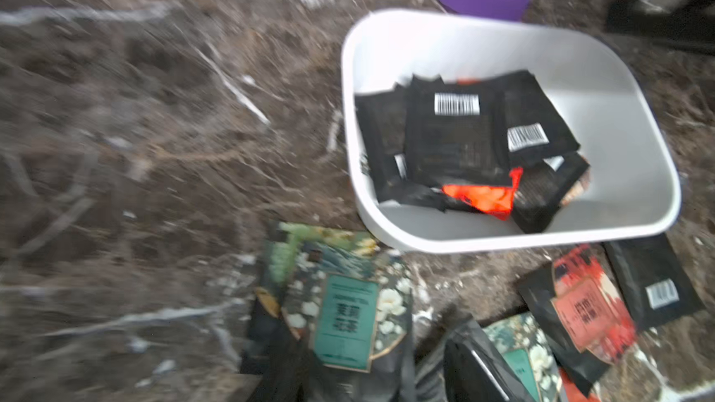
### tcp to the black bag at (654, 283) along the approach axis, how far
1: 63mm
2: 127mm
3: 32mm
2

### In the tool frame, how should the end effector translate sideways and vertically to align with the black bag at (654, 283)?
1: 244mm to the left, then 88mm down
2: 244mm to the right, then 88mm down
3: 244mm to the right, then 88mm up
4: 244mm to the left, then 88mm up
2

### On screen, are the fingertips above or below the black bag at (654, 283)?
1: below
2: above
1

